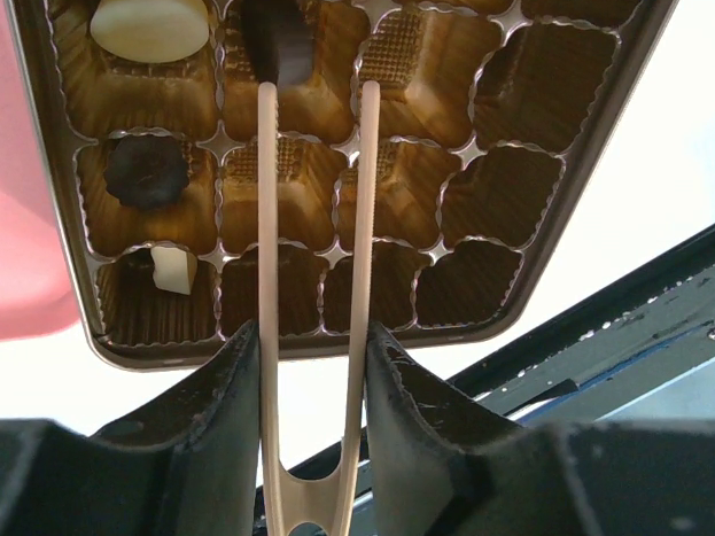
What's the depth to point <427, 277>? 22 cm from the camera.
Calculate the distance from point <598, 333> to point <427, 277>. Best guess: 20 cm.
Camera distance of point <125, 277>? Roughly 20 cm.
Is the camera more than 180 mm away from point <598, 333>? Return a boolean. true
